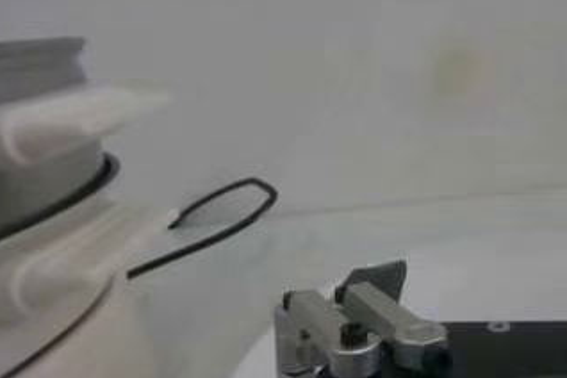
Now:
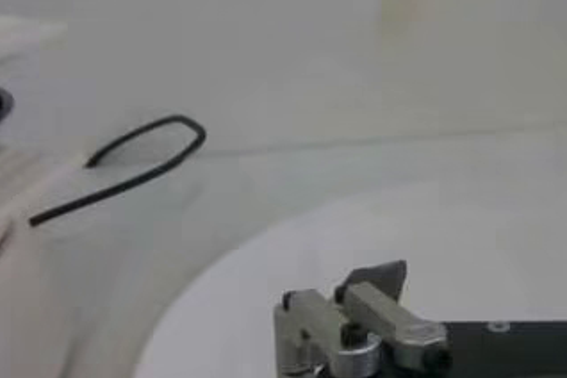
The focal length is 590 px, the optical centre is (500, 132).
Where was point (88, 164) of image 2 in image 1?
[171, 226]
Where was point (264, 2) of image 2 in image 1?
[331, 71]
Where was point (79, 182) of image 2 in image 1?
[164, 241]
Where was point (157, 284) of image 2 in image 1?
[233, 335]
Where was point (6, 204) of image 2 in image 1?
[120, 249]
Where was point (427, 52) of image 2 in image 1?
[481, 113]
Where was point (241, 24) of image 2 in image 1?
[310, 91]
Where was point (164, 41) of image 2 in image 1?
[241, 110]
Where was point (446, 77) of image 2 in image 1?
[500, 136]
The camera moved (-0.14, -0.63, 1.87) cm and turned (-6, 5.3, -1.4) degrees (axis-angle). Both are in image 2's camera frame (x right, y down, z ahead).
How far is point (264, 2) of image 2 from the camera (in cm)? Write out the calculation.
In image 1: (331, 71)
Lens distortion: small
Corrected for the turn = (331, 71) rotated by (6, -5.3, 1.4) degrees = (269, 0)
Parallax in x = 269 − 264 = 5 px, too small to triangulate
Estimated depth ≈ 57.9 cm
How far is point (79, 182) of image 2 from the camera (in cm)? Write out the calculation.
In image 1: (164, 241)
Lens distortion: too large to triangulate
Estimated depth ≈ 55.9 cm
